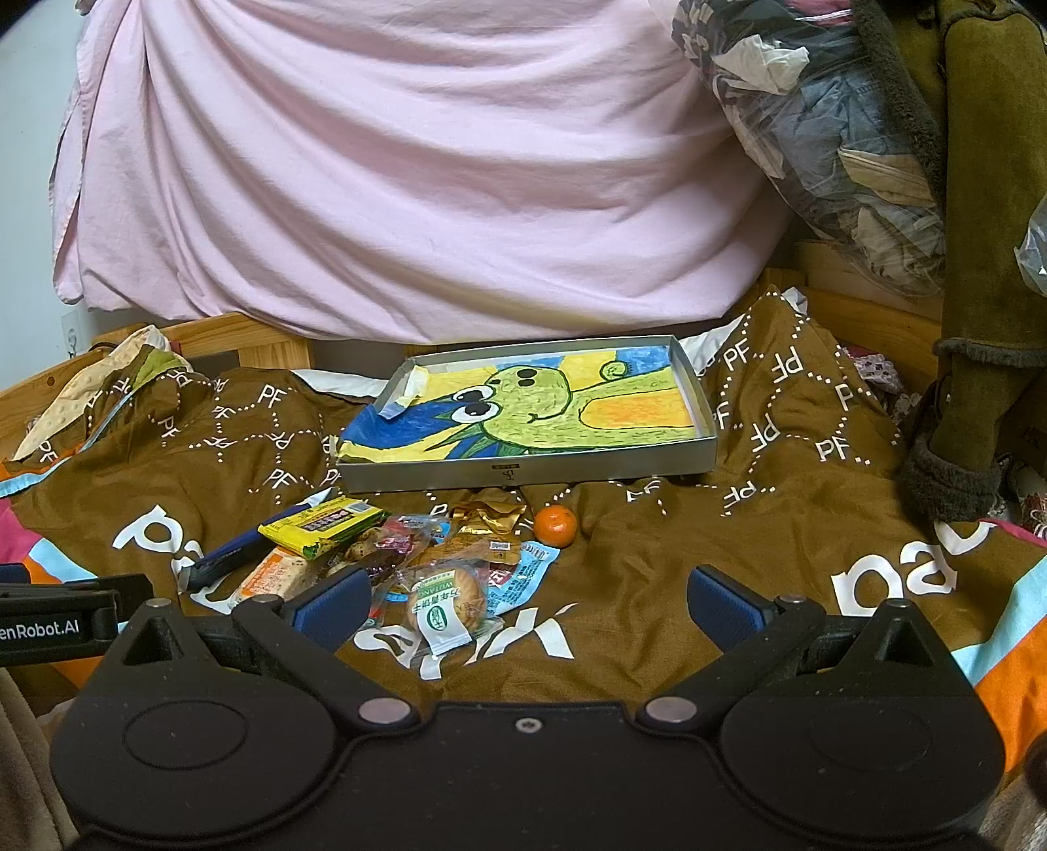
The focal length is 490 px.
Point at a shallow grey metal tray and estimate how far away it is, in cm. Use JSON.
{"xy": [524, 473], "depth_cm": 42.1}
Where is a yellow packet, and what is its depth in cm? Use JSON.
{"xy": [321, 521], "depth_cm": 35.1}
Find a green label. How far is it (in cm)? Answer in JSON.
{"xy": [445, 609], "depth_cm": 26.5}
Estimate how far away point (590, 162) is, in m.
0.547
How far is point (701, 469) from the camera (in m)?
0.403
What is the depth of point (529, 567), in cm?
34.3
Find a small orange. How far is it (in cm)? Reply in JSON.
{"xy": [555, 525], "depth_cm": 36.5}
